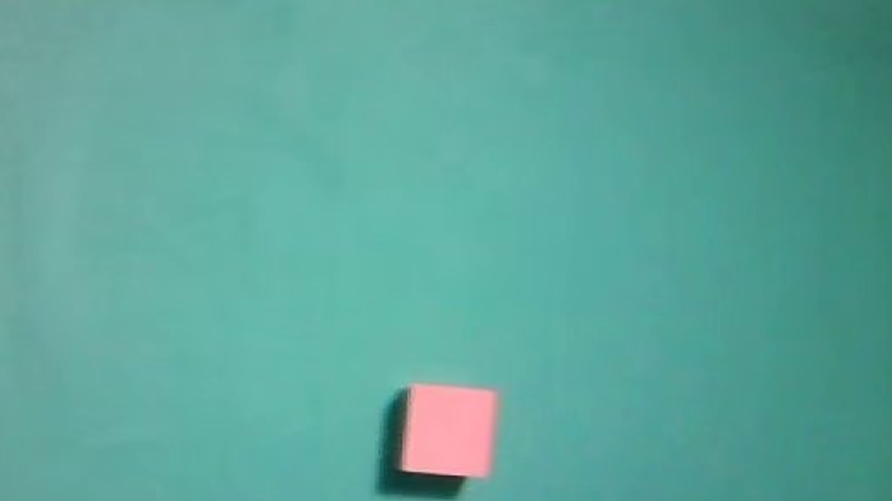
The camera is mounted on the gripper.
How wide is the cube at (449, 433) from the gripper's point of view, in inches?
1.2 in
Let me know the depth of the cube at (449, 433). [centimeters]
29.1 cm
